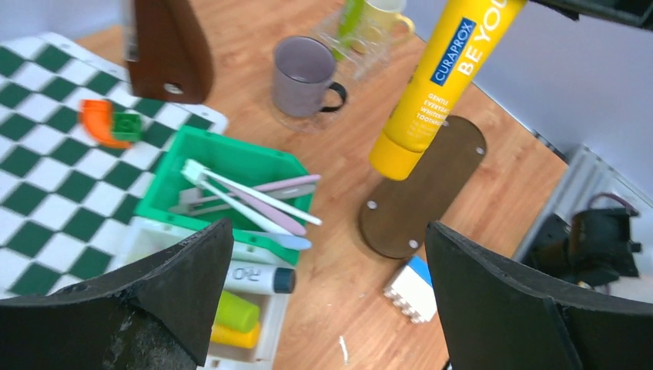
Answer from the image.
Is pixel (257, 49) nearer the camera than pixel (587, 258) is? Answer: Nope.
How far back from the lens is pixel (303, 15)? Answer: 639 mm.
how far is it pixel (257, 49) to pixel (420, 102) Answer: 475 mm.
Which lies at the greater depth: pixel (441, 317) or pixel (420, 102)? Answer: Pixel (420, 102).
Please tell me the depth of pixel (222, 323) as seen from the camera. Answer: 332 mm.
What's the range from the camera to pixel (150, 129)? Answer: 466 mm.
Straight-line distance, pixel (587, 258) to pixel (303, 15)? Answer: 609 mm.
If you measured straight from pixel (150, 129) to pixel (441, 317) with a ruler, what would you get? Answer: 470 mm.
